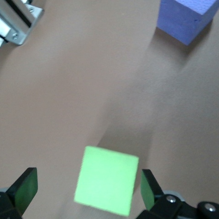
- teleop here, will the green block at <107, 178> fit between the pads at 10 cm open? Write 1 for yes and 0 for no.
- 1
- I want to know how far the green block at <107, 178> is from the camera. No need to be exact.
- That's 0.19 m.
